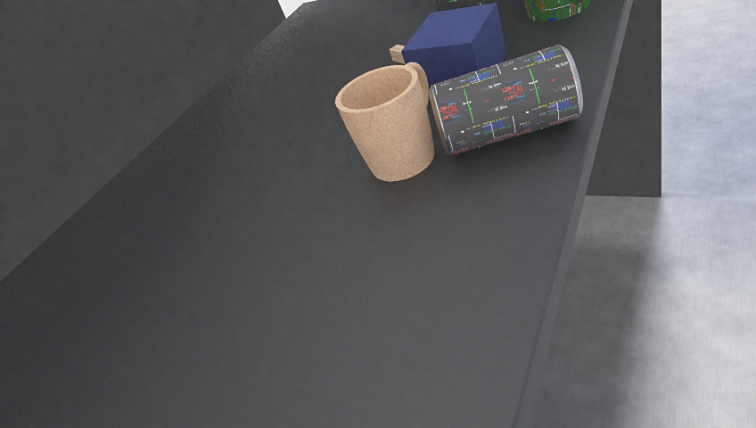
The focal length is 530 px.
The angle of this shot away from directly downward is 53°.
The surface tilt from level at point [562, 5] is 83°.
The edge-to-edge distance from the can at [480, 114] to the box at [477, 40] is 4.3 cm.
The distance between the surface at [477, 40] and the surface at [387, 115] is 15.5 cm.
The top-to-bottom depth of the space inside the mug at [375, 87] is 7.7 cm.
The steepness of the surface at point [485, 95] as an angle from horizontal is 44°.
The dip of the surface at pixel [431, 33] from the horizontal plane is 0°.
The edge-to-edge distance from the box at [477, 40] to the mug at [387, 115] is 2.8 cm.
